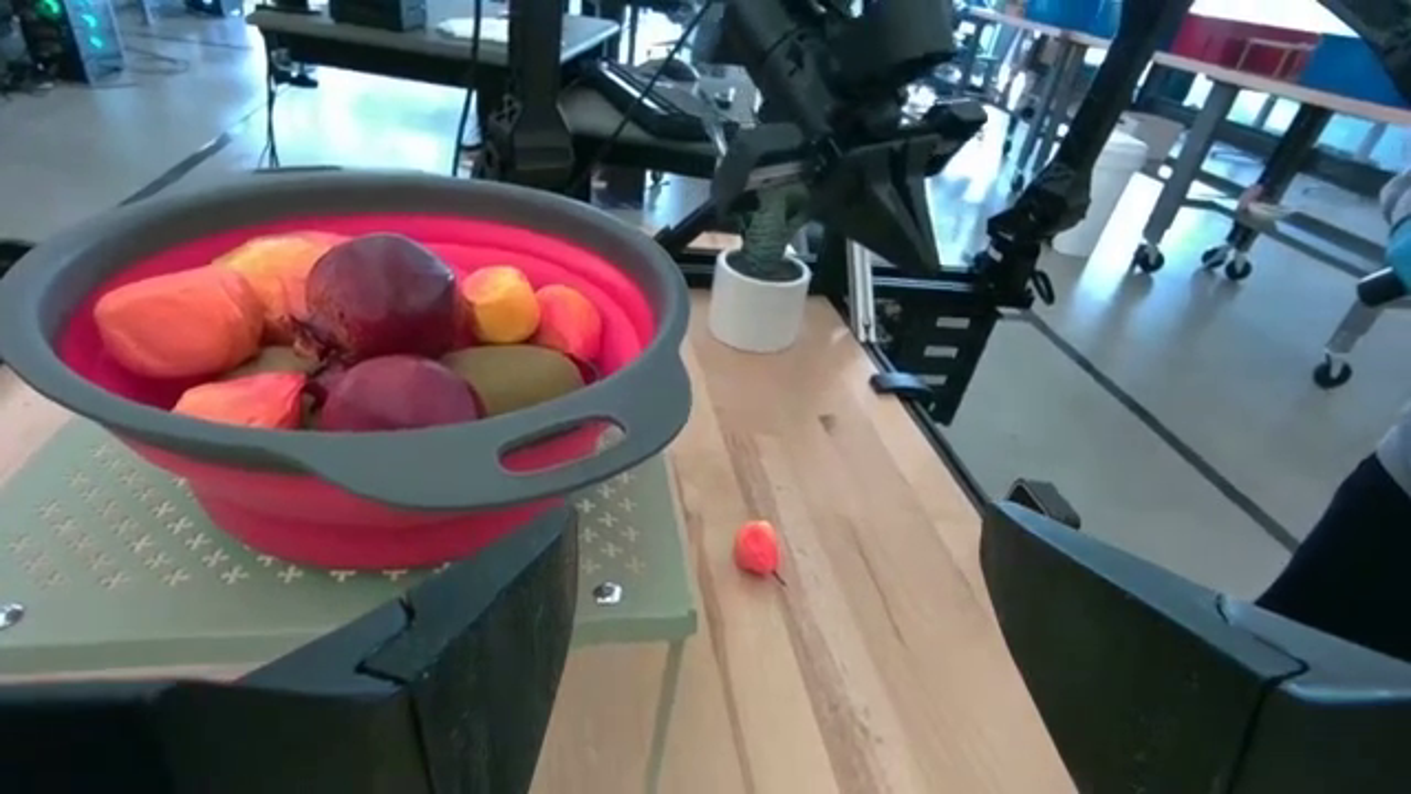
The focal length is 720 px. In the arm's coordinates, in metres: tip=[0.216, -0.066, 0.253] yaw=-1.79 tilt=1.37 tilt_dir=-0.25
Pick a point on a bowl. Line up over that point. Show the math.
Bowl: at (384, 484)
Where the gripper would land: below the image
Offset right in the image: about -0.076 m
Offset up in the image: about 0.038 m
Image right, in the arm's axes = (cos(yaw), sin(yaw)) = (cos(-1.79), sin(-1.79)) = (-0.217, -0.976)
Image up, in the arm's axes = (-sin(yaw), cos(yaw)) = (0.976, -0.217)
Move = offset right * image right + offset up * image up = -0.076 * (-0.217, -0.976) + 0.038 * (0.976, -0.217) = (0.054, 0.066) m
Target = tip + move = (0.216, -0.066) + (0.054, 0.066) = (0.270, 0.000) m
Length of the move = sqrt(0.054^2 + 0.066^2) = 0.085 m
Lined up before moving (within 0.02 m)? 0.085 >= 0.02, so no
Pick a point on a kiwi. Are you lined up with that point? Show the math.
Kiwi: at (516, 376)
Where the gripper would land: below the image
Offset right in the image: about -0.071 m
Offset up in the image: about 0.138 m
Image right, in the arm's axes = (cos(yaw), sin(yaw)) = (cos(-1.79), sin(-1.79)) = (-0.217, -0.976)
Image up, in the arm's axes = (-sin(yaw), cos(yaw)) = (0.976, -0.217)
Move = offset right * image right + offset up * image up = -0.071 * (-0.217, -0.976) + 0.138 * (0.976, -0.217) = (0.150, 0.039) m
Target = tip + move = (0.216, -0.066) + (0.150, 0.039) = (0.366, -0.027) m
Length of the move = sqrt(0.150^2 + 0.039^2) = 0.155 m
Lined up (within 0.02 m)? 0.155 >= 0.02, so no
